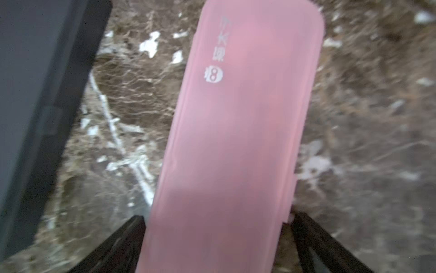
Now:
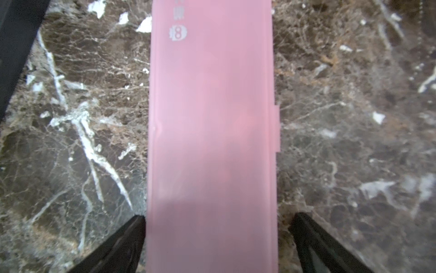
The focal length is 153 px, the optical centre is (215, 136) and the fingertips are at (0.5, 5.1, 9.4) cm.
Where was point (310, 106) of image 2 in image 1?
[387, 146]
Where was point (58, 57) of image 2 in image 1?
[112, 99]
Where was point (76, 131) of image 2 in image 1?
[134, 176]
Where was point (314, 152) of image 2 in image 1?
[394, 197]
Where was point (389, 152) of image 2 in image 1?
out of view
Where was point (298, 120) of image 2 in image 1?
[374, 162]
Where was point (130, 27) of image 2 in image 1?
[184, 66]
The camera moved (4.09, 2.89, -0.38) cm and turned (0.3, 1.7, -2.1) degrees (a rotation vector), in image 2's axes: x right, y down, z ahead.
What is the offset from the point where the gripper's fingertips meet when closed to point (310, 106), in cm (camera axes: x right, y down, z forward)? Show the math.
Match in image 1: (387, 146)
Lens distortion: small
With the camera's turn undone = (387, 146) rotated by (-0.3, -1.7, 2.1) degrees = (377, 152)
Parallax in x = 377 − 310 = 67 px
Pixels from centre = 377 − 215 = 162 px
Depth = (focal length × move right − pixels from centre × move ahead) / parallax = (153 × 4.09 − 162 × (-0.38)) / 67 = (625.77 − (-61.56)) / 67 = 687.33 / 67 = 10.3 cm
Right of the camera = (x − centre x) × depth / focal length = (310 − 215) × 10.3 / 153 = 6.4 cm
Down from the camera = (y − centre y) × depth / focal length = (106 − 136) × 10.3 / 153 = -2.0 cm
From the fingertips = (right, down, depth) − fingertips = (6.4, -2.0, 10.3) − (0.5, 5.1, 9.4) = (5.9, -7.1, 0.9) cm
Between the fingers? no
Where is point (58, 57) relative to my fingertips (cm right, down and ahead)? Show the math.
Match in image 1: (112, 99)
Lens distortion: small
With the camera's turn undone = (112, 99) rotated by (-0.3, -1.7, 2.1) degrees = (107, 95)
Parallax in x = 107 − 58 = 49 px
Pixels from centre = 107 − 215 = -108 px
Depth = (focal length × move right − pixels from centre × move ahead) / parallax = (153 × 4.09 − (-108) × (-0.38)) / 49 = (625.77 − 41.04) / 49 = 584.73 / 49 = 11.9 cm
Right of the camera ≈ -12.3 cm
Down from the camera ≈ -5.8 cm
From the fingertips = (right, down, depth) − fingertips = (-12.3, -5.8, 11.9) − (0.5, 5.1, 9.4) = (-12.8, -10.9, 2.5) cm
Between the fingers? no
